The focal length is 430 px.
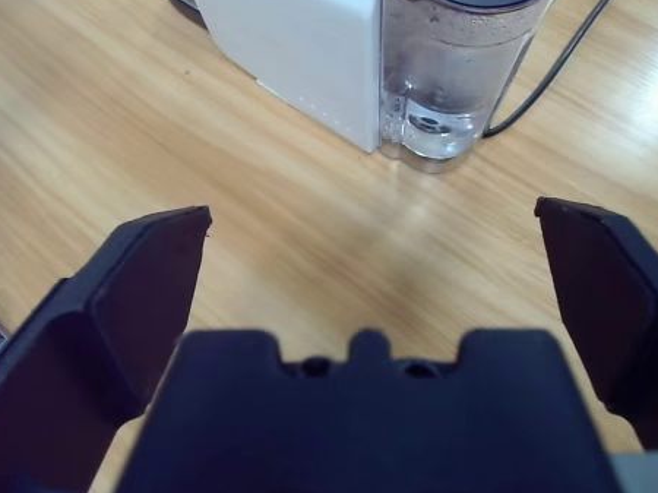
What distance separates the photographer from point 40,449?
7.2cm

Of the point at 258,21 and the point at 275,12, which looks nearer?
the point at 275,12

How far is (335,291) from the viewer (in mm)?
320

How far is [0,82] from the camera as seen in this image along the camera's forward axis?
0.409 metres

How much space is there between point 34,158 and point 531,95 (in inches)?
16.52

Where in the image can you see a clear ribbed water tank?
(461, 69)

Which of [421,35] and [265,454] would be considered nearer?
[265,454]

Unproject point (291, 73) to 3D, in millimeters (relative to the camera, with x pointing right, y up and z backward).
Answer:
(-28, 129, -326)

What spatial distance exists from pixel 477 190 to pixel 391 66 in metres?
0.133

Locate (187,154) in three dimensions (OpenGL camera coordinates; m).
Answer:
(-0.116, 0.076, -0.369)

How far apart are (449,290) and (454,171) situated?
0.319ft

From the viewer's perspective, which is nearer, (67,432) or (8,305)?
(67,432)

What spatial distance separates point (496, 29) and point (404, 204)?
0.523ft

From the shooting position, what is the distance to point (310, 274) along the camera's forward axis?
1.071ft

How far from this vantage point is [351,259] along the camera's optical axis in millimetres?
327

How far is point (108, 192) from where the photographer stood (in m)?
0.364

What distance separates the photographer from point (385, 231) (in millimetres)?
331

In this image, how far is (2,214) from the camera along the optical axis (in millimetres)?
367
